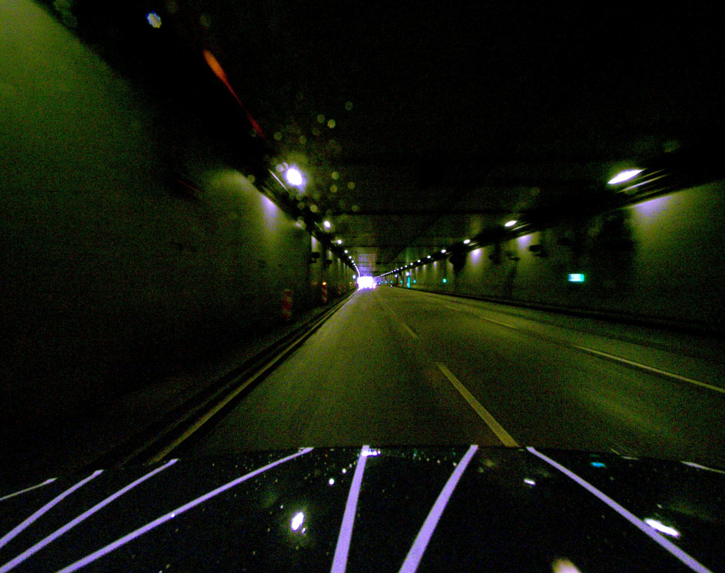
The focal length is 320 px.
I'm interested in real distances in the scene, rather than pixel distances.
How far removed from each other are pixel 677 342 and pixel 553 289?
8.72m

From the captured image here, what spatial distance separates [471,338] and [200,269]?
6.78 meters

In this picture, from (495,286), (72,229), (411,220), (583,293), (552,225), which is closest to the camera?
(72,229)

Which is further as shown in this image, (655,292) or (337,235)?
(337,235)

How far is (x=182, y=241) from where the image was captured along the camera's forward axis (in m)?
5.57

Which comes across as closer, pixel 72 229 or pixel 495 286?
pixel 72 229

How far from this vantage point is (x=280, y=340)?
349 inches

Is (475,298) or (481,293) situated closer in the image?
(475,298)

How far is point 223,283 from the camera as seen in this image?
7.08m

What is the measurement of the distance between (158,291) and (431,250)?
35.4 meters

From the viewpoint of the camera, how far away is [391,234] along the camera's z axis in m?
24.0

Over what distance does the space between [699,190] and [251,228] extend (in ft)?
41.1

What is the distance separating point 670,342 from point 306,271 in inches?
537

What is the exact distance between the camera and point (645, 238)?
1064cm

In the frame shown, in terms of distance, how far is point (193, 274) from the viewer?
5883 mm

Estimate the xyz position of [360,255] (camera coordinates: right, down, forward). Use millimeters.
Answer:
(-296, -4170, 43140)

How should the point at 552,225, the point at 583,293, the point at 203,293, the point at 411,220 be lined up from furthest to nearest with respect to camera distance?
the point at 411,220 → the point at 552,225 → the point at 583,293 → the point at 203,293

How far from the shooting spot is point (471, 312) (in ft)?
50.0

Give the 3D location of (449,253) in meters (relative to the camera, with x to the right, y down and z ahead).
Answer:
(9.97, -3.73, 36.58)

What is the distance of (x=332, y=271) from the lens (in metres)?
28.2

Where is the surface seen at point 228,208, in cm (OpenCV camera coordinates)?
(-306, -178, 732)

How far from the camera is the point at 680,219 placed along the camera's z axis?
30.8ft

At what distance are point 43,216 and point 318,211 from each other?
1292 cm
